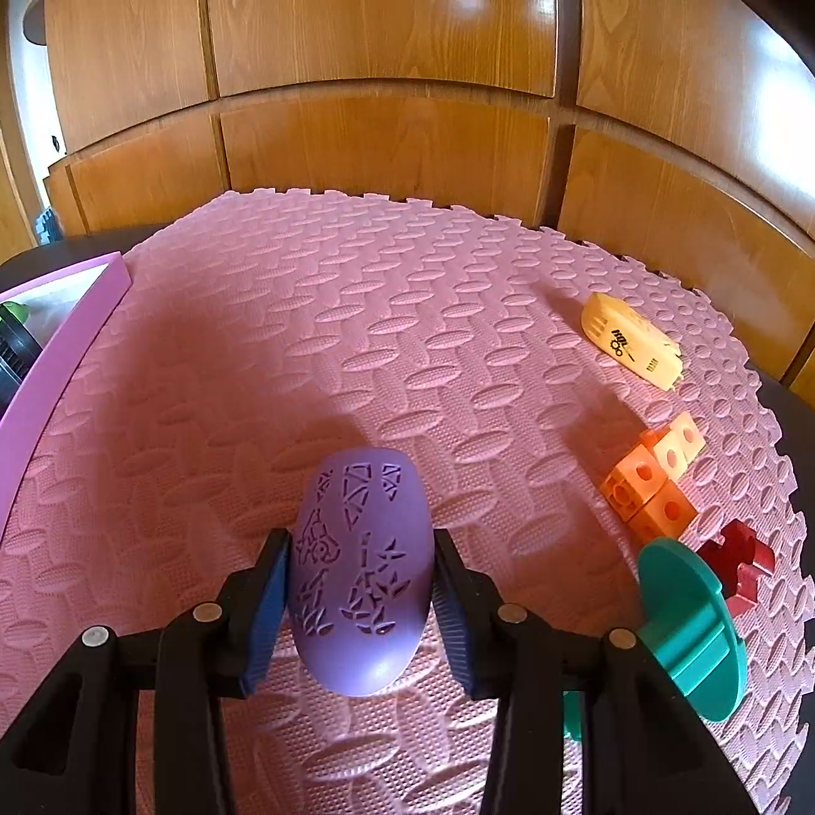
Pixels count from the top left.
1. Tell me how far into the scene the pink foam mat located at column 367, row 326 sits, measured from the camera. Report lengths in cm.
Close to 20.1 centimetres.
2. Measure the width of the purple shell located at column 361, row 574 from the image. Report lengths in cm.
Maybe 3.9 centimetres.
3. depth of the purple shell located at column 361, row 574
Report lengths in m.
Roughly 0.093 metres from the viewpoint.
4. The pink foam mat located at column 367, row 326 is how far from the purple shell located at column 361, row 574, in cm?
approx 14.3 centimetres
